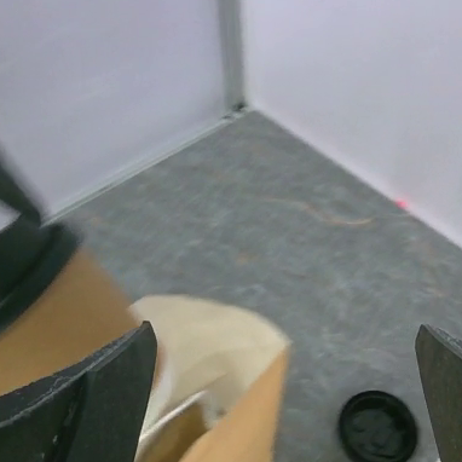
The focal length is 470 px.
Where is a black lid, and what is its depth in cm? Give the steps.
Position in the image: (379, 427)
Endpoints: (339, 431), (417, 431)
Size in pixels = 417 - 339 = 78 px
Actual size ≈ 8.9 cm
Distance from the camera = focal length · actual size / size in pixels = 470 · 8.9 / 78 = 53.6 cm
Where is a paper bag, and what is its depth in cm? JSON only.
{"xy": [223, 347], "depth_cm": 32.7}
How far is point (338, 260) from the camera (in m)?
0.708
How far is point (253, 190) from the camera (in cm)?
79.0
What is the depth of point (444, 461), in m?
0.123
